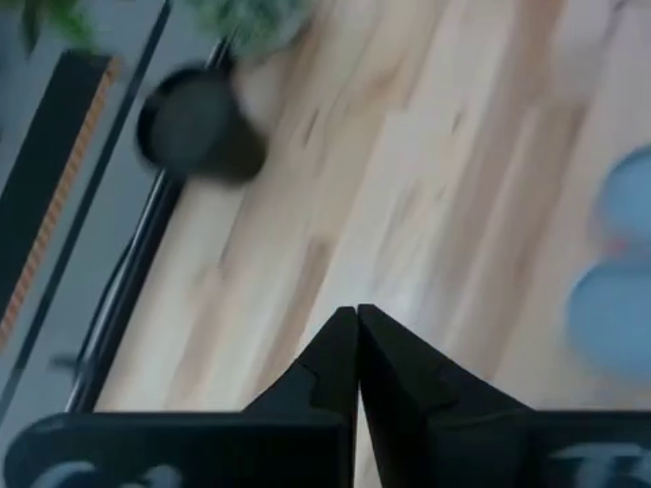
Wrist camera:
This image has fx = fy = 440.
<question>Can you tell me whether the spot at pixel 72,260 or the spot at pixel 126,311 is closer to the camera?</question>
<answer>spot at pixel 126,311</answer>
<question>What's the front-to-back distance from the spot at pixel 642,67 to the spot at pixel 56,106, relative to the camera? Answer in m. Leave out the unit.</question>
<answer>1.97</answer>
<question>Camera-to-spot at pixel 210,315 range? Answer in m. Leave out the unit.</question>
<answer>0.49</answer>
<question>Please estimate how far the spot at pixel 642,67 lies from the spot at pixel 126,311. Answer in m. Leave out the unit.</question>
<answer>0.56</answer>
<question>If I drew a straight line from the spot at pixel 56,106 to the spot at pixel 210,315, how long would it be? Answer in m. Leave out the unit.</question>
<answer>2.39</answer>
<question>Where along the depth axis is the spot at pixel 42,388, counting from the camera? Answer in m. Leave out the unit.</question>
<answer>1.90</answer>
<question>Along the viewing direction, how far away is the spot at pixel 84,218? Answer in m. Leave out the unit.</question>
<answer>2.06</answer>
